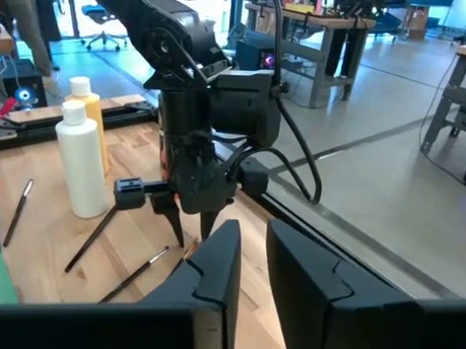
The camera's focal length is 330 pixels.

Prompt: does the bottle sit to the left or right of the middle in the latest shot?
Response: Left.

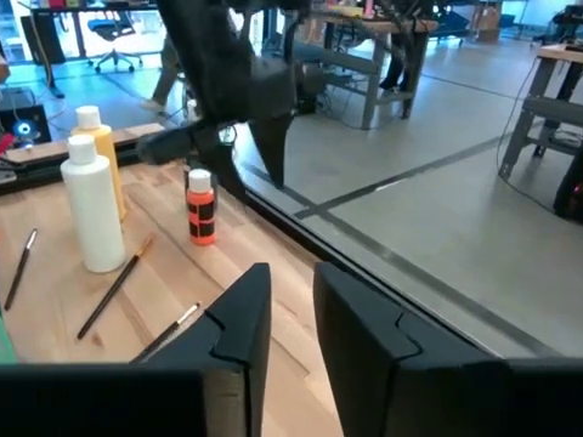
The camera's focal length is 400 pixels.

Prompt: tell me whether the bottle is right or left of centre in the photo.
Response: Left.

